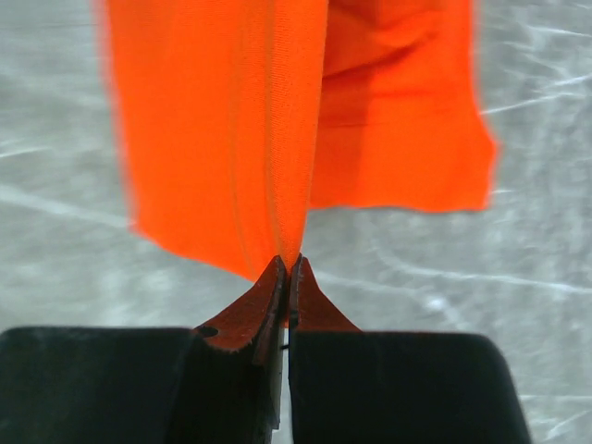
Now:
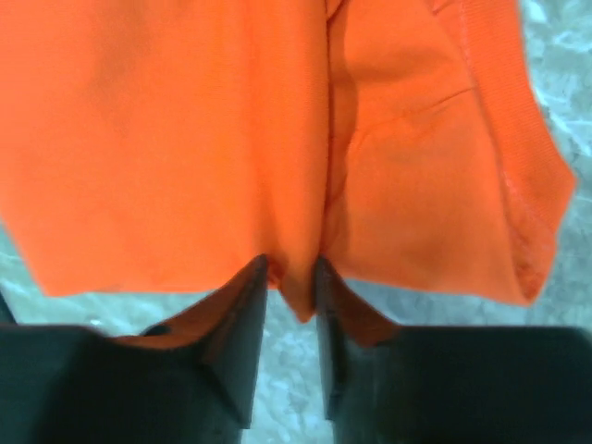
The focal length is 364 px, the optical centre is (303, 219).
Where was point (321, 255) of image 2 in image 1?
moved
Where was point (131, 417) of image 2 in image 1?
on the gripper
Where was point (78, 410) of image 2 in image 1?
on the gripper
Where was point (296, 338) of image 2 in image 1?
[157, 276]
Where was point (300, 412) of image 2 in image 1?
hidden
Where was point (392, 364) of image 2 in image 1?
on the gripper
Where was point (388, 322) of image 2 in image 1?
on the gripper
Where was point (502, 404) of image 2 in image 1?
on the gripper
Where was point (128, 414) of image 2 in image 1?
on the gripper
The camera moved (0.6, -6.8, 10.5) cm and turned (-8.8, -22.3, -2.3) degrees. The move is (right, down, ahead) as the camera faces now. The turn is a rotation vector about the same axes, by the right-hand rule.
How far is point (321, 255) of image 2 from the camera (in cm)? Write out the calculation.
Same point in image 1: it moved, so can't triangulate
Depth ≈ 14.7 cm
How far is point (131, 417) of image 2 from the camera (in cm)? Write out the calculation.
Same point in image 1: it moves with the camera, so can't triangulate
Depth ≈ 4.4 cm
